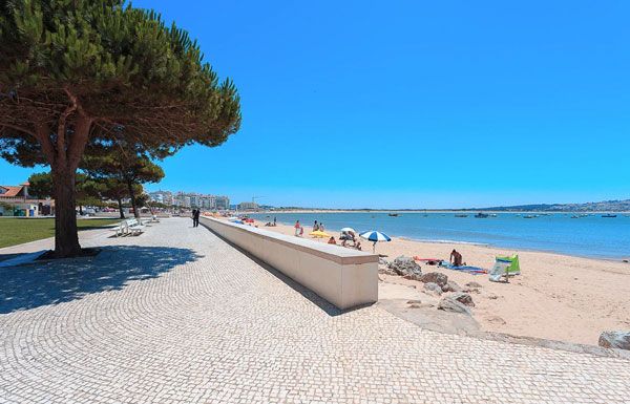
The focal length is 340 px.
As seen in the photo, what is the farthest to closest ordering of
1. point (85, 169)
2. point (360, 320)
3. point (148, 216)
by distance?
point (148, 216), point (85, 169), point (360, 320)

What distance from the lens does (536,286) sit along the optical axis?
11688 millimetres

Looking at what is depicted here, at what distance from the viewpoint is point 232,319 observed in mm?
4848

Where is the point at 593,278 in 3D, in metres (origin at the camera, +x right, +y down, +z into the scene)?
(11.38, 3.13, 13.96)

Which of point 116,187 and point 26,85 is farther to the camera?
point 116,187

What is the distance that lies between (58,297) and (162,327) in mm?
2847

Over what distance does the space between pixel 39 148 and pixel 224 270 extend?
379 inches

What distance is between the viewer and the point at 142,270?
8.52 metres

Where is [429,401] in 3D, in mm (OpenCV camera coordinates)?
(935, 1622, 2779)

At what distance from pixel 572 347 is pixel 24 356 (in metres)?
5.96

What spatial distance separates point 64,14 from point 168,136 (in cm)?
392

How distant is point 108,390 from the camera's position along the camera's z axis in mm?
2961

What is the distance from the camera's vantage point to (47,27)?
664 centimetres

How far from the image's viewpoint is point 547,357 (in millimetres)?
3562

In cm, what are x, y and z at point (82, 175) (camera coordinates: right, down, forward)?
(-2630, -297, 3866)

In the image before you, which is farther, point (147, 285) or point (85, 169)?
point (85, 169)

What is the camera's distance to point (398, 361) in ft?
11.5

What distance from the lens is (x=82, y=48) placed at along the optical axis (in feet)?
19.3

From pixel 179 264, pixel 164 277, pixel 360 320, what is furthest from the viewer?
pixel 179 264

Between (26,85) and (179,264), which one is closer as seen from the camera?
(26,85)

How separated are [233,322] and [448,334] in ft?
9.26

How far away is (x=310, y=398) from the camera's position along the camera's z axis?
9.32ft

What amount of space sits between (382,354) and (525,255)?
73.0 feet
